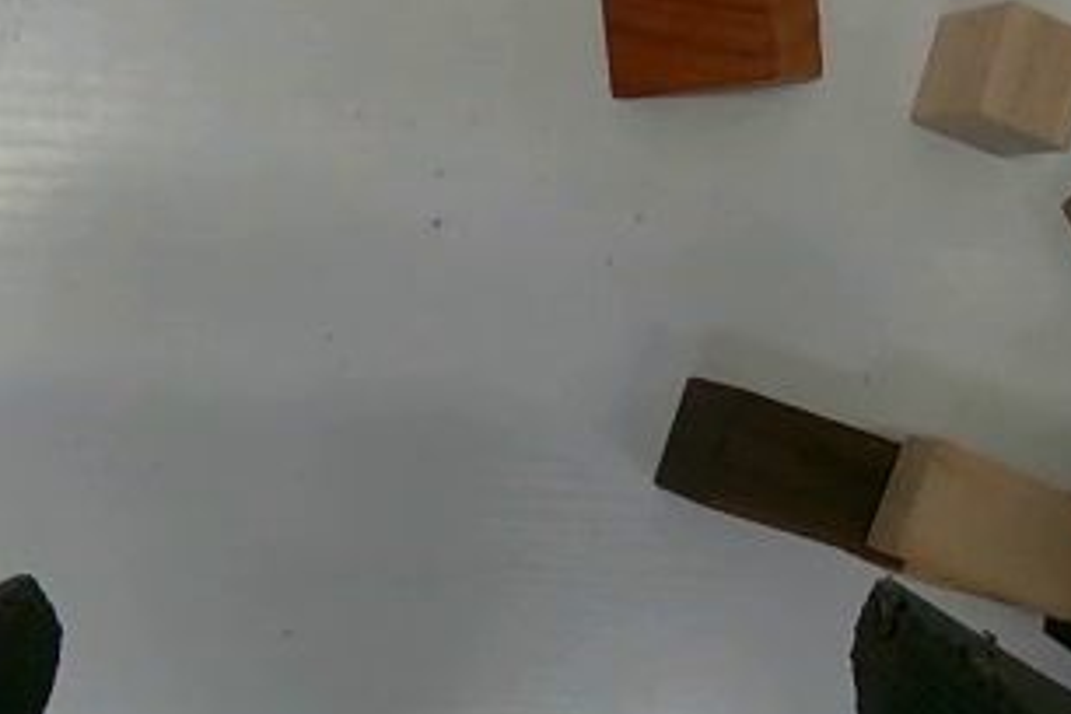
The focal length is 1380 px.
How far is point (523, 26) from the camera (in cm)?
32.7
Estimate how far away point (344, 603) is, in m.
0.335
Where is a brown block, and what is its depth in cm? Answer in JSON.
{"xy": [722, 22], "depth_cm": 32.1}
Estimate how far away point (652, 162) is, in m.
0.342
